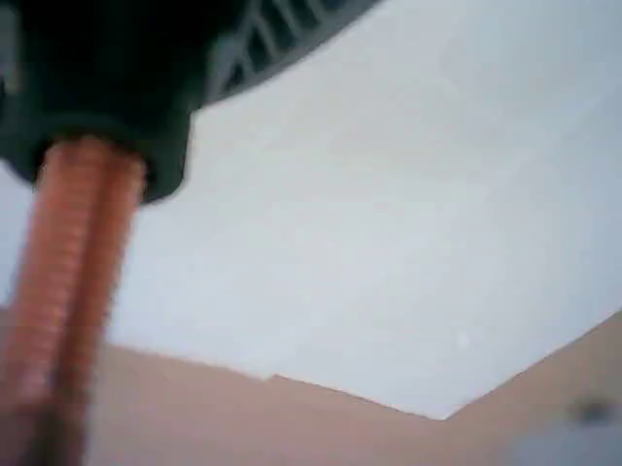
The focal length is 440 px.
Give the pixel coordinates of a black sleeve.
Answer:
[98, 87]

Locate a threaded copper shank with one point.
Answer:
[68, 292]

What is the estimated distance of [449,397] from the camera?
0.220m
